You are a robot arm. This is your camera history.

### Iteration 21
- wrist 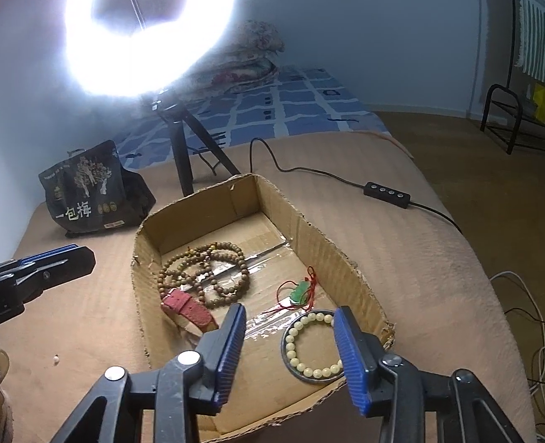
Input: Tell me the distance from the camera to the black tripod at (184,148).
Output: Approximately 33.7 cm.
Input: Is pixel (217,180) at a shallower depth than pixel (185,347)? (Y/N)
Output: N.
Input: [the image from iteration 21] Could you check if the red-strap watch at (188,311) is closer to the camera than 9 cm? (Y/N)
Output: N.
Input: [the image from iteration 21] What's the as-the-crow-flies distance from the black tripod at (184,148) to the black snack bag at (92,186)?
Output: Approximately 18.7 cm.

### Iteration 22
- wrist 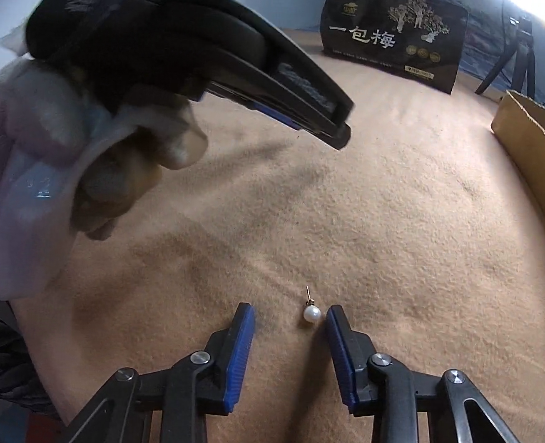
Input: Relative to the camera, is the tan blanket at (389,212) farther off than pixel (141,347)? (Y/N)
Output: Y.

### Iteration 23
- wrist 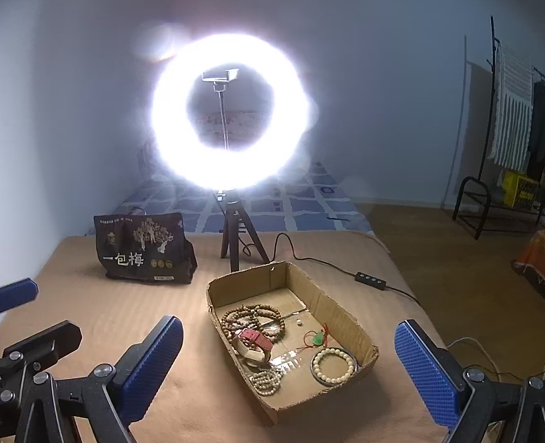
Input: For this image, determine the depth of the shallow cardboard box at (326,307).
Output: Approximately 39.5 cm.

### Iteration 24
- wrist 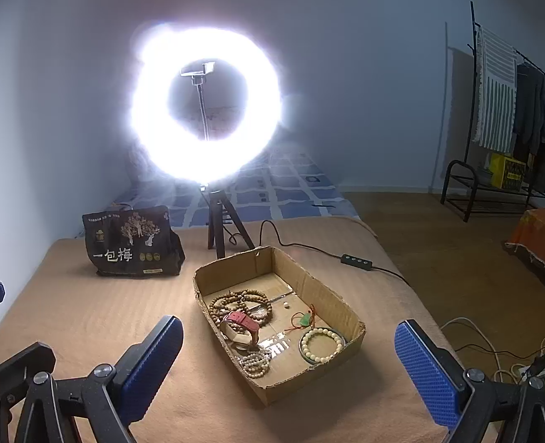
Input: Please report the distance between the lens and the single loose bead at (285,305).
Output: Approximately 42.0 cm.
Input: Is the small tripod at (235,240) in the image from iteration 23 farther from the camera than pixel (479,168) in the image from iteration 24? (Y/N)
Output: N.
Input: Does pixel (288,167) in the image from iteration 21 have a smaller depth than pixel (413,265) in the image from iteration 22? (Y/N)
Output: N.
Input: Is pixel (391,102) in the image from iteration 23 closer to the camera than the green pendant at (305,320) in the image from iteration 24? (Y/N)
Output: N.
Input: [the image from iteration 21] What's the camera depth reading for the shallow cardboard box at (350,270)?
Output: Approximately 19.8 cm.
